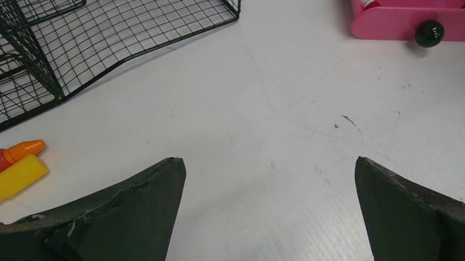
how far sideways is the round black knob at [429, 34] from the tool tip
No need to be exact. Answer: Approximately 18 cm right.
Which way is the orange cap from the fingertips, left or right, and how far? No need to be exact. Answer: That's 21 cm left.
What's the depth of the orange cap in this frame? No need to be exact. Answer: It's roughly 26 cm from the lens.
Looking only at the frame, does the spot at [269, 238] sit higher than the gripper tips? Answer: No.
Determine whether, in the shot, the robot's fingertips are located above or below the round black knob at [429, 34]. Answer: The robot's fingertips appear below the round black knob at [429, 34] in the shot.
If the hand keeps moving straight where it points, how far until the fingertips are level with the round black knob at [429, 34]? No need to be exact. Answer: The round black knob at [429, 34]: 21 cm.
